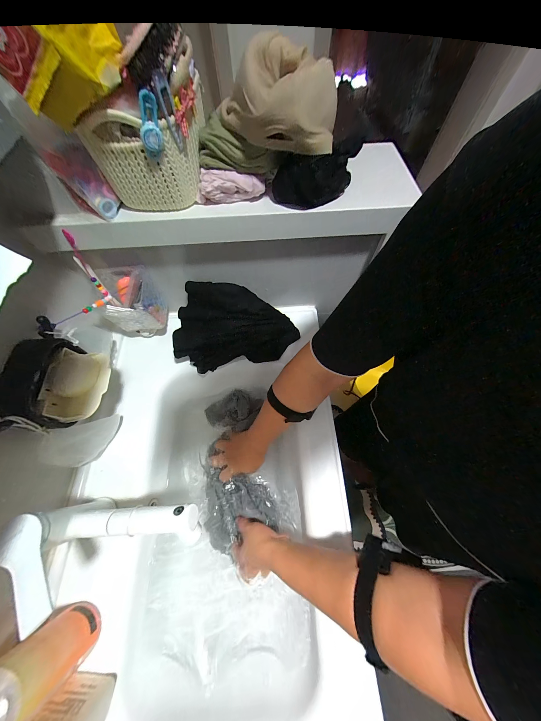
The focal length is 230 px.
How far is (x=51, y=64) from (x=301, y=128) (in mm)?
235

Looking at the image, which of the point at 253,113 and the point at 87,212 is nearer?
the point at 253,113

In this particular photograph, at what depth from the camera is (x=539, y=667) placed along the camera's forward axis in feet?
1.240

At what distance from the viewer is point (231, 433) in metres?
0.522

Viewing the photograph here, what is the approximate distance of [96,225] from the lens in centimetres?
34.2

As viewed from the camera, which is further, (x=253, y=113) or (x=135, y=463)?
(x=135, y=463)

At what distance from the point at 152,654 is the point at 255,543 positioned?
26.4 cm

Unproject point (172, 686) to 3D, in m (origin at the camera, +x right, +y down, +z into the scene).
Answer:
(-0.148, 0.493, 0.349)

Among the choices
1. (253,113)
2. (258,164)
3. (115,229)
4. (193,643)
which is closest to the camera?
(253,113)

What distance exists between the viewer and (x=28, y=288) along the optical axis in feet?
1.319

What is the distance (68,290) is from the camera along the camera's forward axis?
1.457 ft

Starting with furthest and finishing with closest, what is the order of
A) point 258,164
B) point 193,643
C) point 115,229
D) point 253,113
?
point 193,643 → point 115,229 → point 258,164 → point 253,113

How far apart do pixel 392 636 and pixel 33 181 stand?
2.141 ft

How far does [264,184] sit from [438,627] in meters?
0.537

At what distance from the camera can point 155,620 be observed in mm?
408

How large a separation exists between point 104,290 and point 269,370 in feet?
1.175

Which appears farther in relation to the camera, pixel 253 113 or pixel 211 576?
pixel 211 576

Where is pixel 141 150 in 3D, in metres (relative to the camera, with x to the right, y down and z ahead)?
(-0.152, -0.249, 0.274)

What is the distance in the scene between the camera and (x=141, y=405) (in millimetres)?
497

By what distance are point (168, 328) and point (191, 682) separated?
2.018 ft

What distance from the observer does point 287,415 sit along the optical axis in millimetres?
372

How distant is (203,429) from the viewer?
546 millimetres

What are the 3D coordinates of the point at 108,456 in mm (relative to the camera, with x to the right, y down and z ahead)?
(-312, 185, 445)
